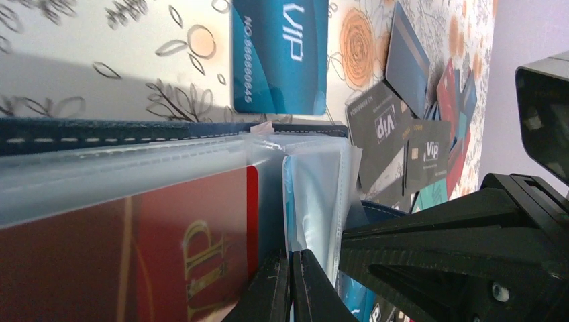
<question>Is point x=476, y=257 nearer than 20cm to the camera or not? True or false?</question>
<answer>True.</answer>
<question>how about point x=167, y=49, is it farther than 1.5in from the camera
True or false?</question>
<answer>True.</answer>
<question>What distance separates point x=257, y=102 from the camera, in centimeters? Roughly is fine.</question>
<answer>10cm.</answer>
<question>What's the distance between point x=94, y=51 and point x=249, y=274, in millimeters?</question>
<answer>69mm.</answer>
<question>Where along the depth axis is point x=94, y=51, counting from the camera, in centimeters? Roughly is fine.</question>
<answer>6cm.</answer>
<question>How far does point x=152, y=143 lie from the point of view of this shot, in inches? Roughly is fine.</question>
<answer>3in.</answer>
